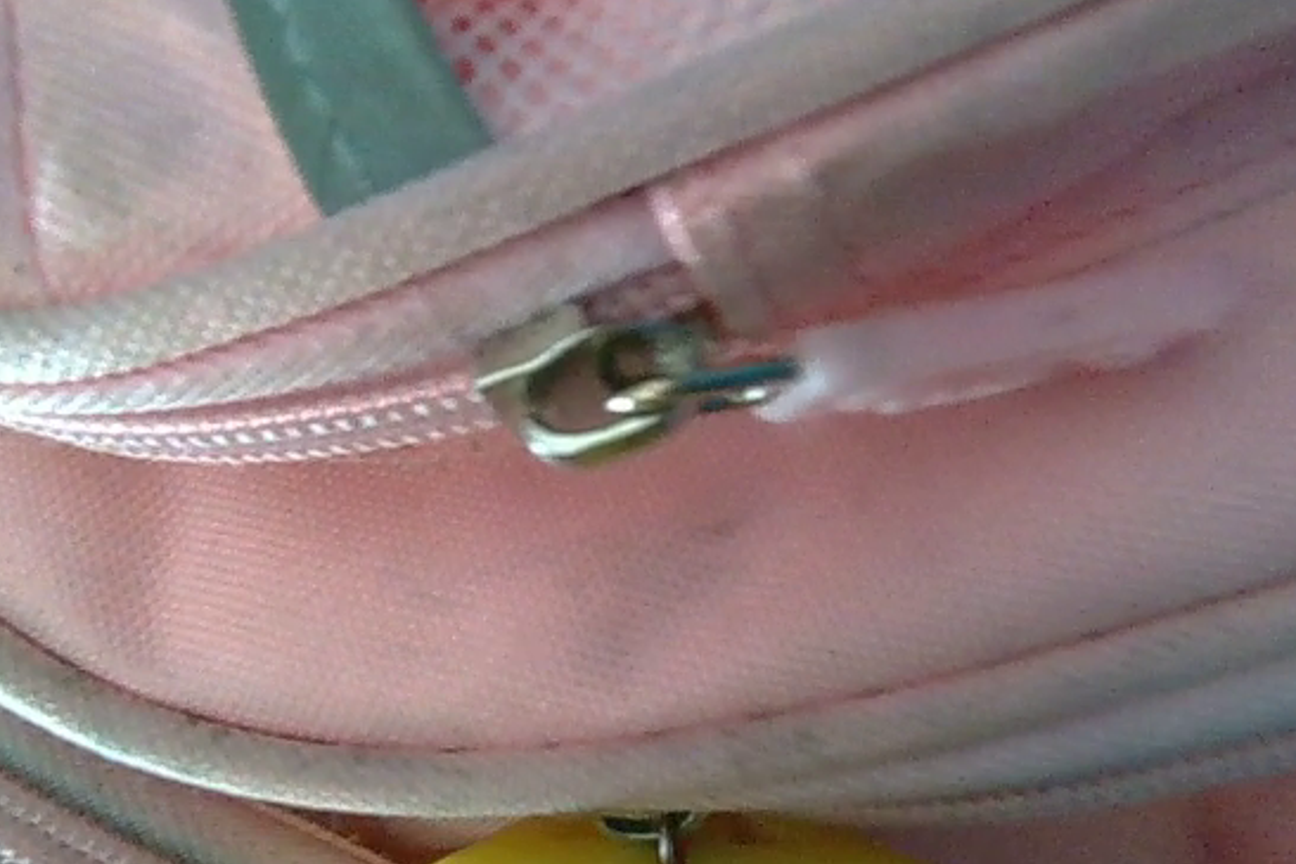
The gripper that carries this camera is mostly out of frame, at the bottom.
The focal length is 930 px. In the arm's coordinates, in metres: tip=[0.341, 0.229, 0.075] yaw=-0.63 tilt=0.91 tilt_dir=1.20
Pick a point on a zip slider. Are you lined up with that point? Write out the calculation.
Zip slider: at (586, 391)
Where the gripper would land if it went straight down: (680, 834)
Offset right in the image: about 0.009 m, ignoring height (the point only appears left of the landing spot because of the viewpoint)
Offset up in the image: about 0.025 m
Image right, in the arm's axes = (cos(yaw), sin(yaw)) = (cos(-0.63), sin(-0.63)) = (0.808, -0.589)
Image up, in the arm's axes = (-sin(yaw), cos(yaw)) = (0.589, 0.808)
Move = offset right * image right + offset up * image up = 0.009 * (0.808, -0.589) + 0.025 * (0.589, 0.808) = (0.022, 0.015) m
New position = tip + move = (0.341, 0.229) + (0.022, 0.015) = (0.363, 0.244) m
Distance to move = sqrt(0.022^2 + 0.015^2) = 0.027 m
Lined up (within 0.02 m)? 0.027 >= 0.02, so no
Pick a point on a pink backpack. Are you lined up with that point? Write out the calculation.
Pink backpack: at (809, 363)
Where the gripper would land if it went straight down: (680, 834)
Offset right in the image: about 0.023 m
Offset up in the image: about 0.026 m
Image right, in the arm's axes = (cos(yaw), sin(yaw)) = (cos(-0.63), sin(-0.63)) = (0.808, -0.589)
Image up, in the arm's axes = (-sin(yaw), cos(yaw)) = (0.589, 0.808)
Move = offset right * image right + offset up * image up = 0.023 * (0.808, -0.589) + 0.026 * (0.589, 0.808) = (0.034, 0.007) m
New position = tip + move = (0.341, 0.229) + (0.034, 0.007) = (0.375, 0.236) m
Distance to move = sqrt(0.034^2 + 0.007^2) = 0.035 m
Lined up (within 0.02 m)? 0.035 >= 0.02, so no
